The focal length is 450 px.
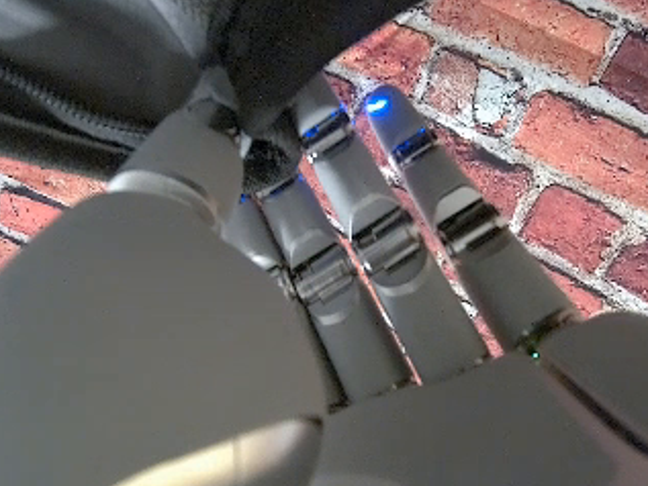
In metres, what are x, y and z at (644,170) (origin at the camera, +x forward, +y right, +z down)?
(0.429, 0.306, -0.062)

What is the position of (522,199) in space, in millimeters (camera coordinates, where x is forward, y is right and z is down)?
(462, 203, -40)

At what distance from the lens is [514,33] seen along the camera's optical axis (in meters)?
0.450

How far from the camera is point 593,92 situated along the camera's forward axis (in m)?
0.434

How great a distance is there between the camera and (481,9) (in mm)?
457

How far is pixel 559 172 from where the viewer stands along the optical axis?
45.0 cm

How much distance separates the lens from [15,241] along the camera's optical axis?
614mm

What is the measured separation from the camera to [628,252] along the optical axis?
1.447ft

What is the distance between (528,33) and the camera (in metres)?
0.446

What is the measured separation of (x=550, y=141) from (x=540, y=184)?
3.9 cm

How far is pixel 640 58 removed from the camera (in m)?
0.423

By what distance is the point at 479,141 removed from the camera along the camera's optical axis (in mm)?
467

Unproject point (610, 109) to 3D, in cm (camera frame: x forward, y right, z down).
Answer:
(43.2, 27.2, -11.5)

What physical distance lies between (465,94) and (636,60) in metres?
0.154
